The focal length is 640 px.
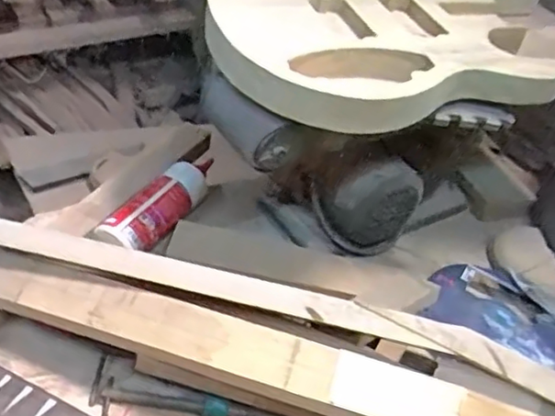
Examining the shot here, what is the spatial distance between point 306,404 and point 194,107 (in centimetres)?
138.5

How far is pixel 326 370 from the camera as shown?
2.059 ft

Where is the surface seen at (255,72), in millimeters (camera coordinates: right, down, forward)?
(-22, -135, 635)

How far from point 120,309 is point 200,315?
8.3 cm

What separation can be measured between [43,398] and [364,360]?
1.094ft

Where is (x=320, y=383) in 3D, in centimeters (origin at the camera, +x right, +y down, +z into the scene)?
(4.1, 16.8, 61.9)

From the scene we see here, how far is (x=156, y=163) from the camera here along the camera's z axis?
1.436 meters

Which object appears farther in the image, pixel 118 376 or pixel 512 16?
pixel 512 16

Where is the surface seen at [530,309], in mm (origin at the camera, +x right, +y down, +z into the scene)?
(326, 130, 852)

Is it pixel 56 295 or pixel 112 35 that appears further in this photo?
pixel 112 35

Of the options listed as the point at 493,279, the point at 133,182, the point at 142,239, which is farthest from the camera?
the point at 133,182

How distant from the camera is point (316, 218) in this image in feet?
2.969

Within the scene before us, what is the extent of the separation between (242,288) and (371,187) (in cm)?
26.1

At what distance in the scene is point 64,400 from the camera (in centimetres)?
66.3

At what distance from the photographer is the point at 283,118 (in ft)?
2.114

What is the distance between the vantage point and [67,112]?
1731mm

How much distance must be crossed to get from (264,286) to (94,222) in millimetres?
287

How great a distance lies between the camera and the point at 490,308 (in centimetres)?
83.8

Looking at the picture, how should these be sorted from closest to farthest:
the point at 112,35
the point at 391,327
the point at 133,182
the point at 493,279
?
the point at 391,327
the point at 493,279
the point at 133,182
the point at 112,35

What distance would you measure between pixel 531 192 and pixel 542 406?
442 millimetres

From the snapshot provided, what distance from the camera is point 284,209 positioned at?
924 millimetres

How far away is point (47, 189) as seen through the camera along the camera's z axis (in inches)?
54.84

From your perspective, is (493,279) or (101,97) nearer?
(493,279)
